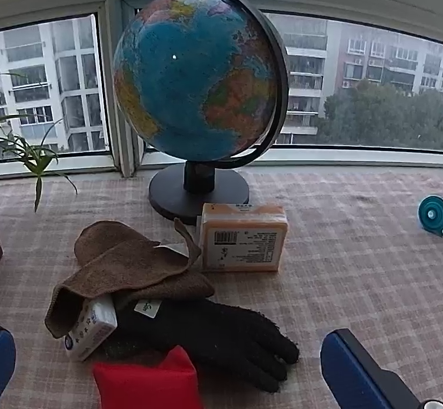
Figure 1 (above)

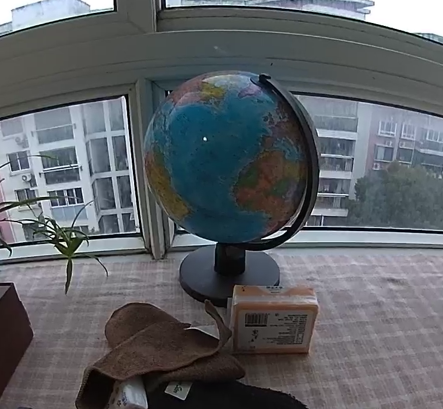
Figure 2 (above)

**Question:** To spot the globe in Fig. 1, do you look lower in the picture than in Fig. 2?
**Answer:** no

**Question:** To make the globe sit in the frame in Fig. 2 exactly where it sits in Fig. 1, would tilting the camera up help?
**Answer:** no

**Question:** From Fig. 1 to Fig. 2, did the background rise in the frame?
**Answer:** no

